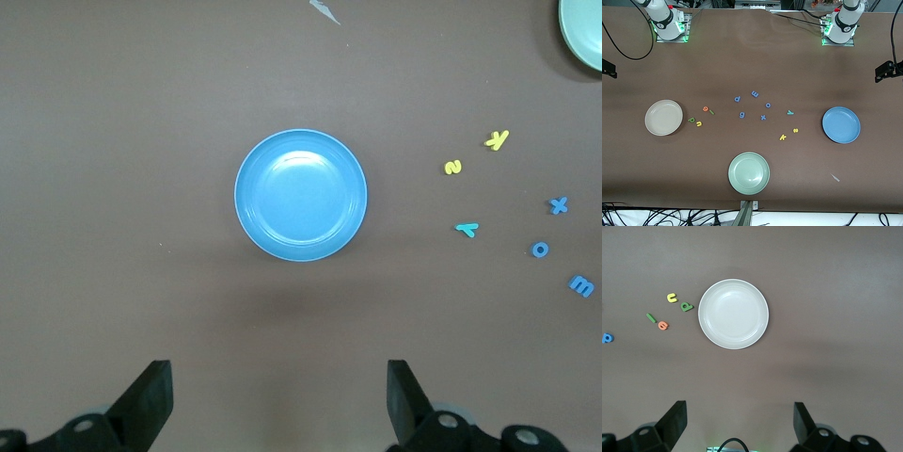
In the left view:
In the camera's picture, would you move the gripper up or down to point at the blue plate near (301, 196)?
Answer: up
Along the approach vector, what's the offset from the TCP to the blue plate near (301, 196)?
Answer: 41 cm
